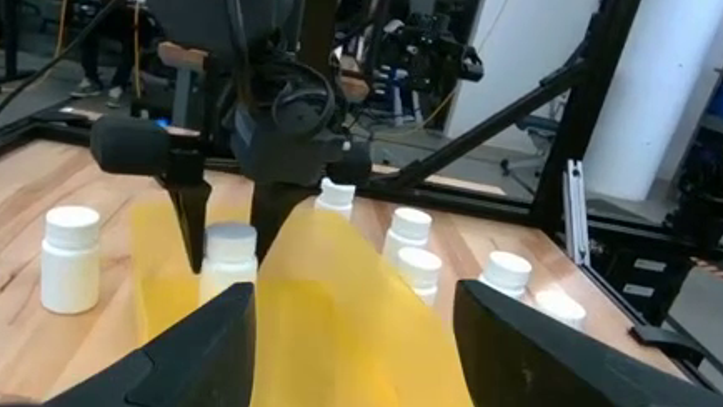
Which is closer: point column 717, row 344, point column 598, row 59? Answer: Point column 598, row 59.
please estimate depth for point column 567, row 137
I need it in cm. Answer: Roughly 77.0cm.
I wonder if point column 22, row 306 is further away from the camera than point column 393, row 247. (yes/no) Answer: No.
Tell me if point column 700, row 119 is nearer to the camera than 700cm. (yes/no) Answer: Yes.
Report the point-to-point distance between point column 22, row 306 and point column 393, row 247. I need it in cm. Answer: Roughly 31.7cm.
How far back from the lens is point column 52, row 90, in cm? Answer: Roughly 329.5cm.
